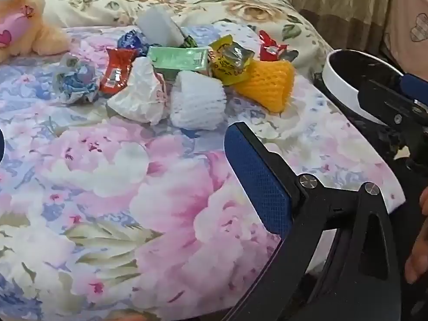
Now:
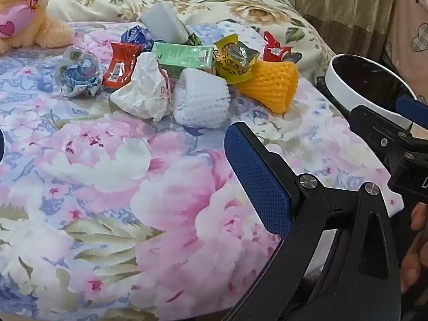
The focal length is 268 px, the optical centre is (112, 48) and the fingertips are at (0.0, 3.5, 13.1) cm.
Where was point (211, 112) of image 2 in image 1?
[207, 114]
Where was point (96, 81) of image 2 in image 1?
[93, 87]
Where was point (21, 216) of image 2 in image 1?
[23, 223]
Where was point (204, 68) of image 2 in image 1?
[199, 70]
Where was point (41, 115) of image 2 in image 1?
[40, 122]
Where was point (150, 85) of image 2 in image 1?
[146, 90]
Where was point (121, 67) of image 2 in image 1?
[117, 73]
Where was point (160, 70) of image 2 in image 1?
[155, 75]
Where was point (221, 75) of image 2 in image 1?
[217, 76]
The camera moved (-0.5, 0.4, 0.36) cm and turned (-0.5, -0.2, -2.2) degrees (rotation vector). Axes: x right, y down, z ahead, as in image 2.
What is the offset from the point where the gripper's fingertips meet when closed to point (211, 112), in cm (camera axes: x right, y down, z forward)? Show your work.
Match in image 1: (207, 114)
Lens distortion: small
With the camera's turn undone = (207, 114) rotated by (0.5, 0.2, 2.2) degrees = (205, 115)
Parallax in x = 205 - 211 = -6 px, too small to triangulate
Depth by eye: about 26.3 cm
Right of the camera: about 10.5 cm
Down from the camera: about 6.8 cm
From the fingertips = (right, down, depth) - fingertips = (10.5, 6.8, 26.3) - (0.0, 3.5, 13.1) = (10.5, 3.3, 13.2) cm
Would closing now pinch that exact spot? no
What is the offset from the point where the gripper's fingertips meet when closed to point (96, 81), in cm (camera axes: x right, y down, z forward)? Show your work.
Match in image 1: (93, 87)
Lens distortion: small
With the camera's turn undone = (93, 87) rotated by (0.5, 0.2, 2.2) degrees = (93, 84)
Parallax in x = 93 - 96 = -3 px, too small to triangulate
Depth by eye: about 33.5 cm
Right of the camera = (x - centre x) * depth / focal length = (96 - 112) * 33.5 / 268 = -2.0 cm
Down from the camera = (y - centre y) * depth / focal length = (81 - 48) * 33.5 / 268 = 4.1 cm
From the fingertips = (right, down, depth) - fingertips = (-2.0, 4.1, 33.5) - (0.0, 3.5, 13.1) = (-2.0, 0.6, 20.4) cm
Would closing now pinch that exact spot? no
